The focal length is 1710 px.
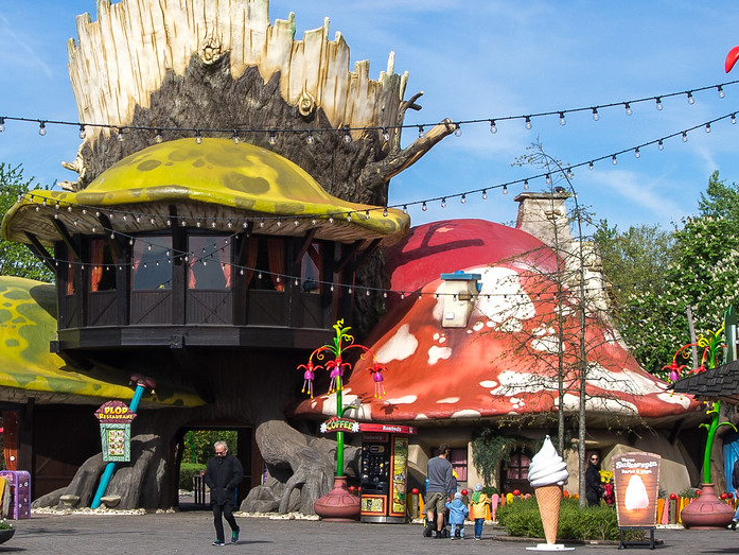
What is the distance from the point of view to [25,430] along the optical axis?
39784mm

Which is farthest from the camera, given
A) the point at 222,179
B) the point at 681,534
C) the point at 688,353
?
the point at 688,353

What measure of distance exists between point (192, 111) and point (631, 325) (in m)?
19.7

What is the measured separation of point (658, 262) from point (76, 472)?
44.8m

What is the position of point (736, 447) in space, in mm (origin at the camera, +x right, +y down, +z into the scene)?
(7582, 3560, 37444)

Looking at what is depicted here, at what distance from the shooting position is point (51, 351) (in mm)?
40838

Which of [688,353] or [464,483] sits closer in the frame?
[464,483]

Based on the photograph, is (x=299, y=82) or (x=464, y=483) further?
(x=299, y=82)

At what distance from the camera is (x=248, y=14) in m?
43.0

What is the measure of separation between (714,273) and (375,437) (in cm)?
2108

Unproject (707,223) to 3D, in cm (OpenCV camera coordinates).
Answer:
(1057, -171, 5657)

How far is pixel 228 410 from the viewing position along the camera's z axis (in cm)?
4040

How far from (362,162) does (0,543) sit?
22.6 metres

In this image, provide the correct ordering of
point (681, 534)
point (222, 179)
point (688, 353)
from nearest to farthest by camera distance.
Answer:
point (681, 534) → point (222, 179) → point (688, 353)

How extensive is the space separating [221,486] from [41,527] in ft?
18.4

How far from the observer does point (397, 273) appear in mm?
43260

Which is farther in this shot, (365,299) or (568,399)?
(365,299)

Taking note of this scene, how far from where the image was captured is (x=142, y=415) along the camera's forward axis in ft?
128

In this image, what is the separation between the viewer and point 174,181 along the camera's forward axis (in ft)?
124

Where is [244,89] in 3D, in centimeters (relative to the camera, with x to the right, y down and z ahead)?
(-312, -469, 4292)

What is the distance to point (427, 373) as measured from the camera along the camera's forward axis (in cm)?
3767

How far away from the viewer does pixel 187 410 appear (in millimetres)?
40070

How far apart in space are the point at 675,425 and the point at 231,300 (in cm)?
1038
